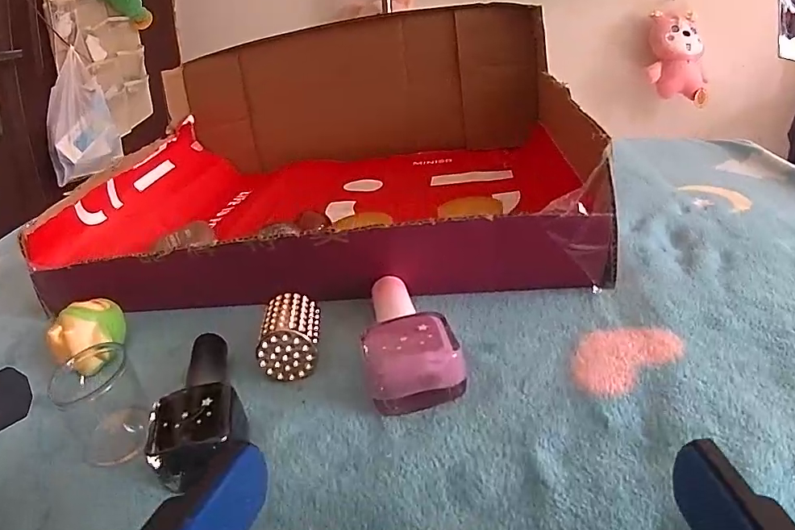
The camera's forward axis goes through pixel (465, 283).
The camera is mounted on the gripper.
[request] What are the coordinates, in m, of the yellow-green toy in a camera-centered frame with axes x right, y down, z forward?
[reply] (-0.185, 0.016, 0.185)
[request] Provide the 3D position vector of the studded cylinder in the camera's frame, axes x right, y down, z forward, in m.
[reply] (-0.069, 0.014, 0.182)
